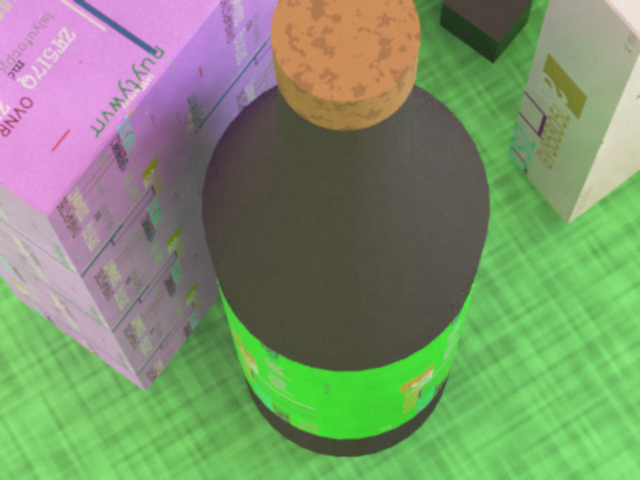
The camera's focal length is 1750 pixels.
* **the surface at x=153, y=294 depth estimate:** 561 mm
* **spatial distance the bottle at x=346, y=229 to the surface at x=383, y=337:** 46 mm
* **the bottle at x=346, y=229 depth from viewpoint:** 416 mm
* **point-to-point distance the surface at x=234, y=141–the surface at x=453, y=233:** 61 mm
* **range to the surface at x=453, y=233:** 440 mm
